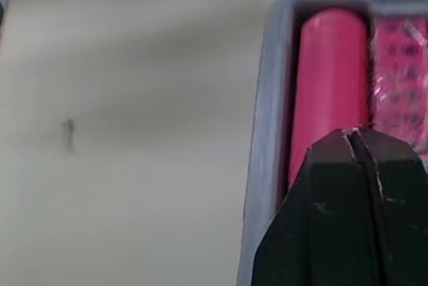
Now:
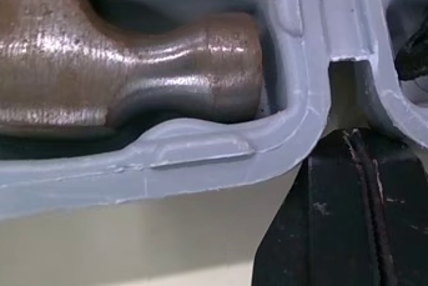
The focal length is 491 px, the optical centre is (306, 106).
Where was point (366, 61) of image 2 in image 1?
out of view
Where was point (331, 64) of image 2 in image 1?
out of view
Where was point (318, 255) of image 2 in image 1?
on the gripper
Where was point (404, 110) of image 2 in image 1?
out of view
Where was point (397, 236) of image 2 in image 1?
on the gripper
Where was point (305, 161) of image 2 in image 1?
on the gripper
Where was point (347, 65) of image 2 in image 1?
out of view
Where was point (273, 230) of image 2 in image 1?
on the gripper
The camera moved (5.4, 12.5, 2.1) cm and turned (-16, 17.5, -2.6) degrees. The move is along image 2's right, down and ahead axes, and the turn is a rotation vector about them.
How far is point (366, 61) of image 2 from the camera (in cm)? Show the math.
In image 1: out of view, so can't triangulate
Estimated depth ≈ 8.5 cm
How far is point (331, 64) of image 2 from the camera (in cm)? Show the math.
In image 1: out of view, so can't triangulate
Estimated depth ≈ 8.5 cm
